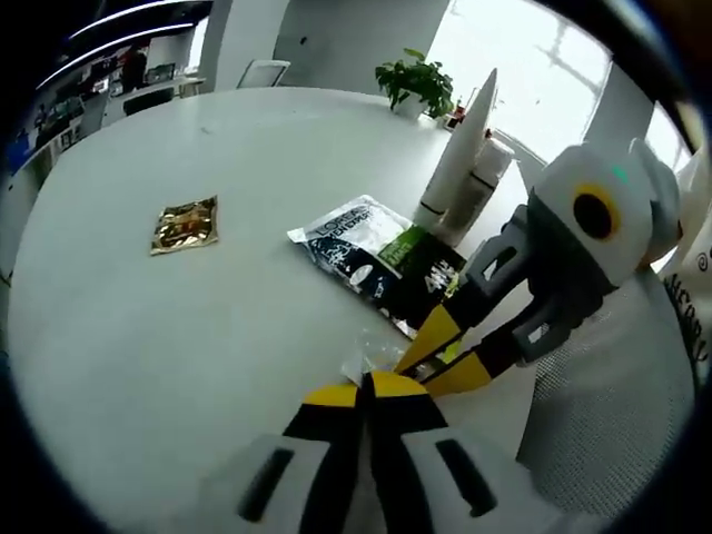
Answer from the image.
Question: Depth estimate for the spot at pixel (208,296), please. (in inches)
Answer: ~5.2 in.

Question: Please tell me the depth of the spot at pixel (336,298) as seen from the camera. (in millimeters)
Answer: ~160 mm.

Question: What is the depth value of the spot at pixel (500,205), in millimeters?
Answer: ~409 mm.

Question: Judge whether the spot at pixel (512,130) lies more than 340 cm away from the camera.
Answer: No.

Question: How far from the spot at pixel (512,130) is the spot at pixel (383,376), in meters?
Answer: ~2.536 m.

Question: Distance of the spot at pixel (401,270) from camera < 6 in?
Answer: No.

